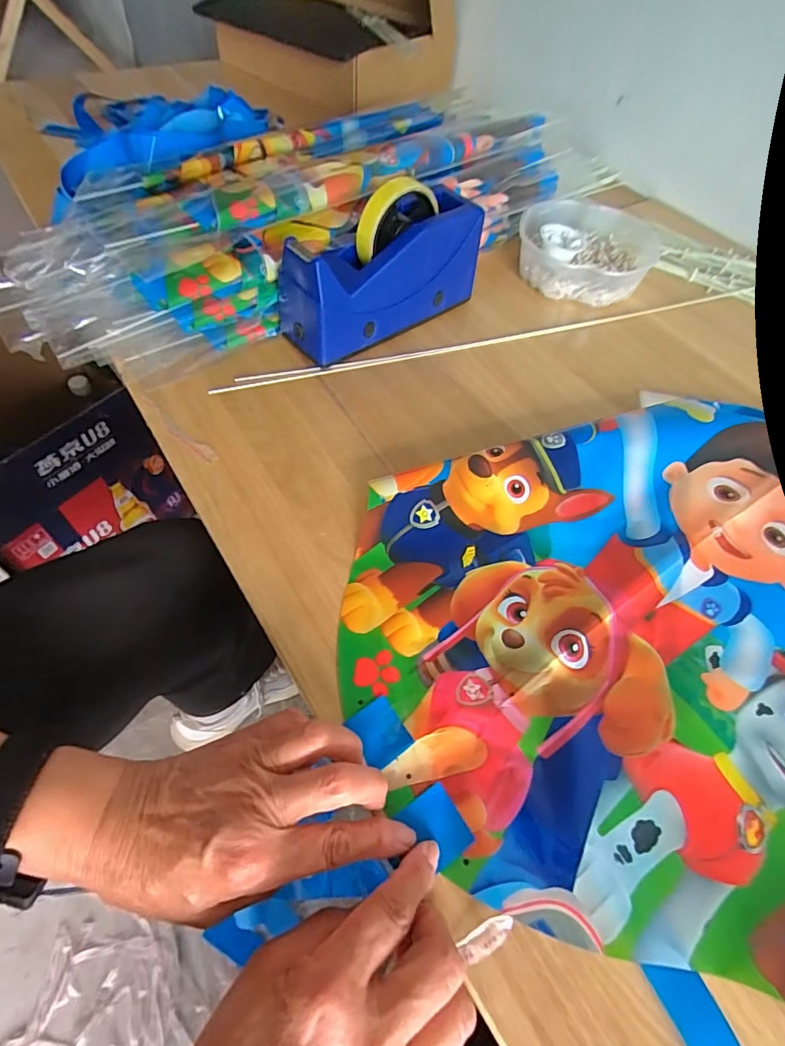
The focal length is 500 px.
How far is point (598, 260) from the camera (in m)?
0.552
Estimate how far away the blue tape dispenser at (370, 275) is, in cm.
46.4
